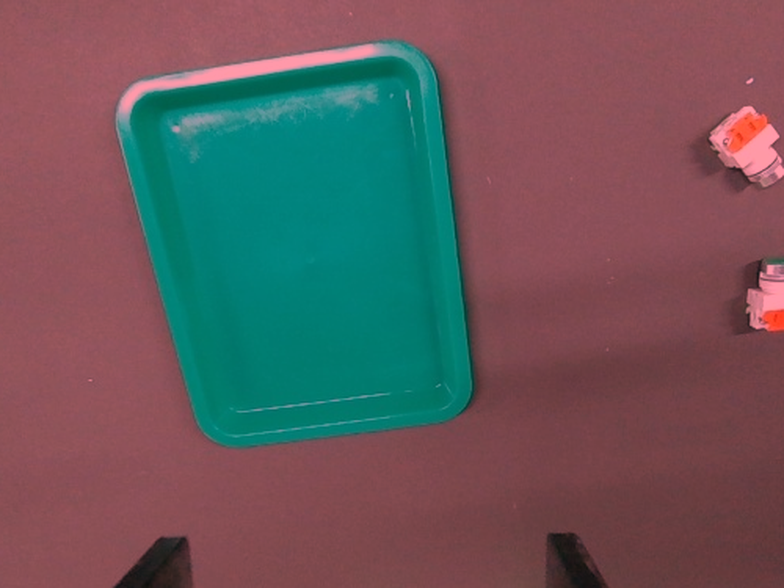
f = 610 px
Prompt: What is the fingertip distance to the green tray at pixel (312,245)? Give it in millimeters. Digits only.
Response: 426

